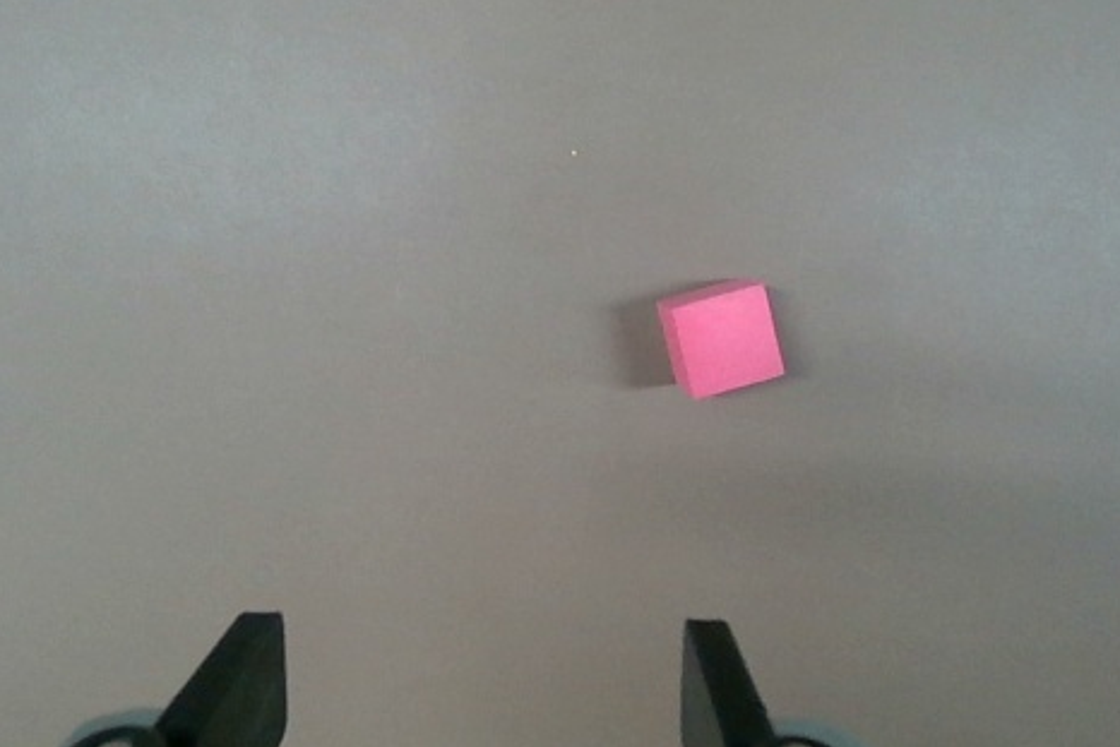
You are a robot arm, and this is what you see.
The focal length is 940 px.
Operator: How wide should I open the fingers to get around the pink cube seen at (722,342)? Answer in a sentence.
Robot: The width of the pink cube seen at (722,342) is 2.6 inches.
